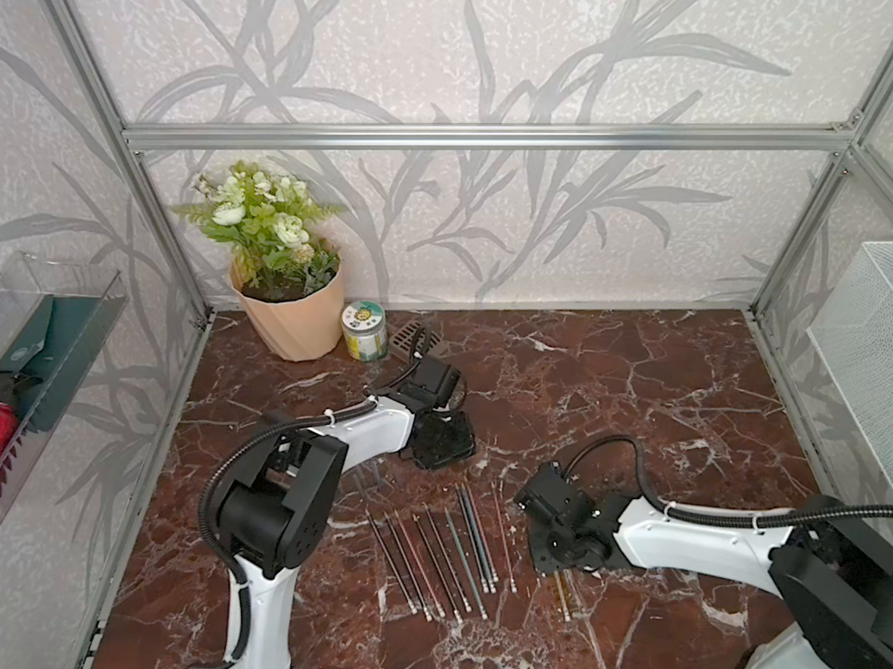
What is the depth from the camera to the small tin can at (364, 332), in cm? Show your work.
True span ≈ 12.1 cm
Opposite edges: (364, 301), (364, 364)
Span in pixels = 364 - 301 = 63 px
Focal length ≈ 590 px
Distance = focal length * true span / span in pixels = 590 * 12.1 / 63 = 113.3 cm
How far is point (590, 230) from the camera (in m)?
1.140
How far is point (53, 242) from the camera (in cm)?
83.5
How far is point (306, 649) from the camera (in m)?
0.816
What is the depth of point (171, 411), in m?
1.127
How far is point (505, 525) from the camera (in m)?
0.925
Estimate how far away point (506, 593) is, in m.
0.862
